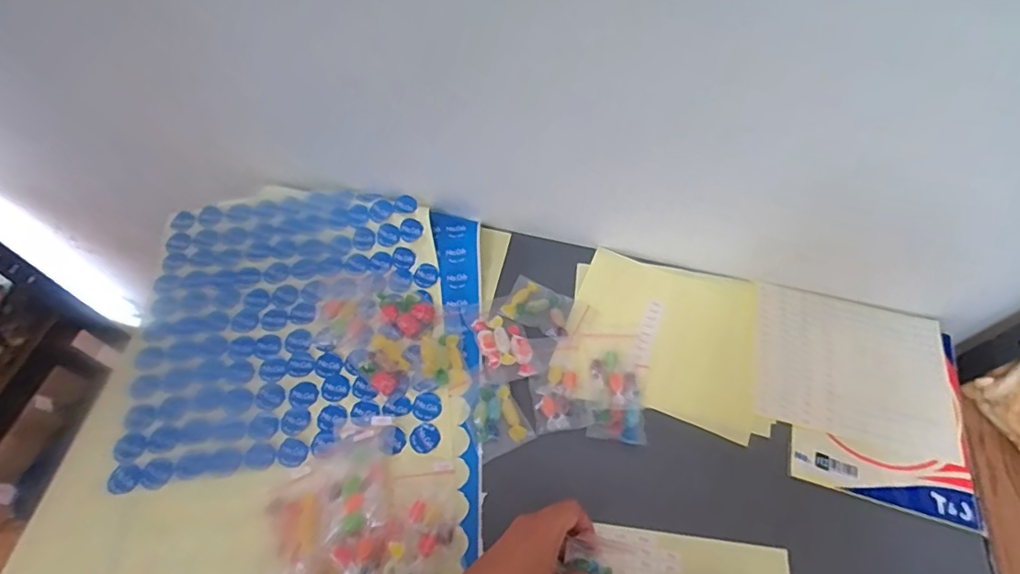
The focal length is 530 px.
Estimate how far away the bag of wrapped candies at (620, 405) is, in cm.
52.4
